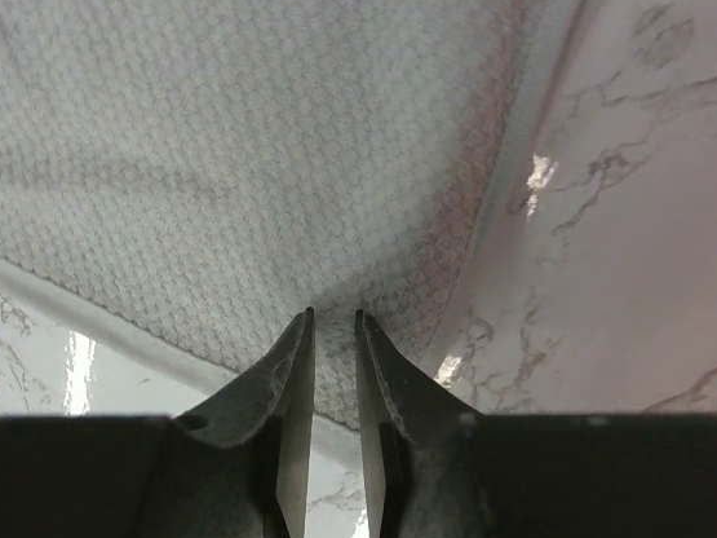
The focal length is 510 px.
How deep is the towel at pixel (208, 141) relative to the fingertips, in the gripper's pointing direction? Around 40 millimeters.
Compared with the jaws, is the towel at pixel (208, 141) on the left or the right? Left.
